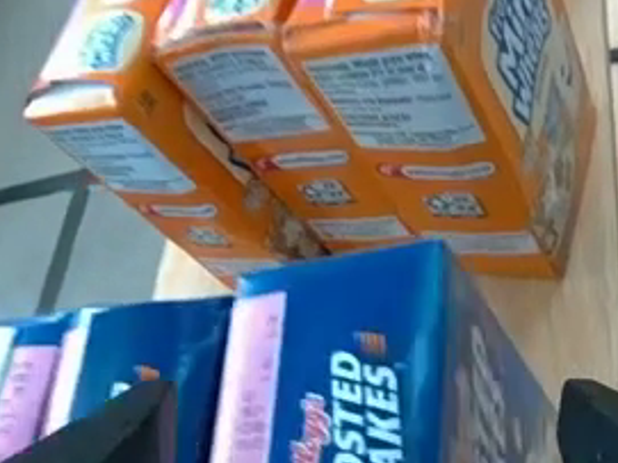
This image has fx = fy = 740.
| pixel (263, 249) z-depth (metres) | 0.26 |
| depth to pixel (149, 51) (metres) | 0.21 |
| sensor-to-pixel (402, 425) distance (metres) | 0.11 |
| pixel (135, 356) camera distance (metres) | 0.14 |
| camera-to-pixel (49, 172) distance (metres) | 2.40 |
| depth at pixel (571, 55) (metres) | 0.24 |
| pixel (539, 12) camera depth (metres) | 0.21 |
